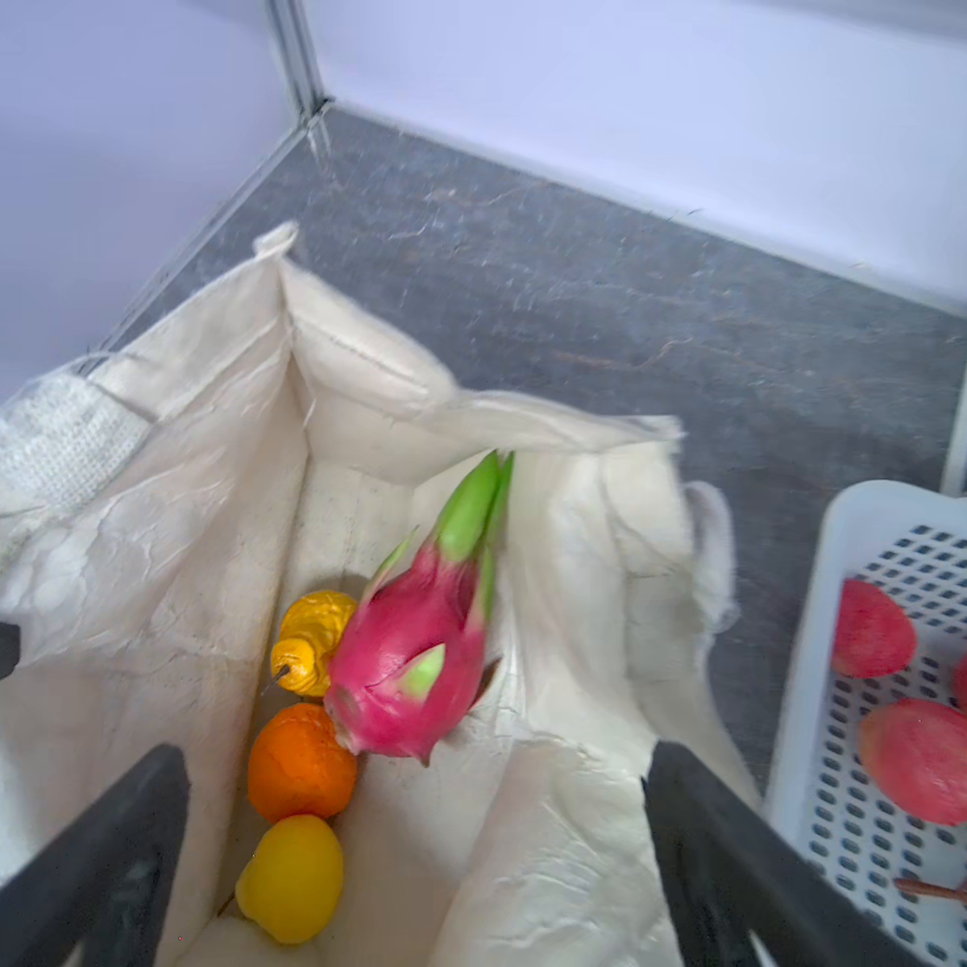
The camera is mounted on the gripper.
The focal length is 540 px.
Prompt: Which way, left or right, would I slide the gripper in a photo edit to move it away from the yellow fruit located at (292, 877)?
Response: right

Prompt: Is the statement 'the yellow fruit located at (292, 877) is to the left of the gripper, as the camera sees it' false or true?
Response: true

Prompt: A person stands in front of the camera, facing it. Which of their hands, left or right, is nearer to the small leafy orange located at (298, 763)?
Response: right

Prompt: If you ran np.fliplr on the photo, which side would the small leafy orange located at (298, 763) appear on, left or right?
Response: right

